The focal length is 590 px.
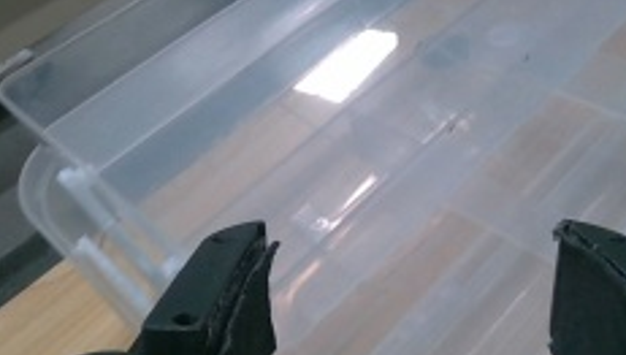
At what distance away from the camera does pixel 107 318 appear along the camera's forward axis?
38.5cm

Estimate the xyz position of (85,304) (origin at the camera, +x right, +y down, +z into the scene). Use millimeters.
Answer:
(-152, 86, 398)

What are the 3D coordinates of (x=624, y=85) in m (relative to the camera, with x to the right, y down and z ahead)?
(0.223, -0.066, 0.411)

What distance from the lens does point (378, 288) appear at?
1.145 ft

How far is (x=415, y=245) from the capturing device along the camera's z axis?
363mm

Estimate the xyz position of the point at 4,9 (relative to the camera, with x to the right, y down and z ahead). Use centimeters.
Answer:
(-60.8, -32.9, 123.1)

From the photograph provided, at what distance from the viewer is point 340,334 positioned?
33.4 centimetres

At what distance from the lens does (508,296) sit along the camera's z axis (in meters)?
0.324

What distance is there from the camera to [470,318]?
0.320 meters

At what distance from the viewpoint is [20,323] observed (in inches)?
15.69

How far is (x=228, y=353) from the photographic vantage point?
7.6 cm

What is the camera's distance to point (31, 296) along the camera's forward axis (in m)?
0.413
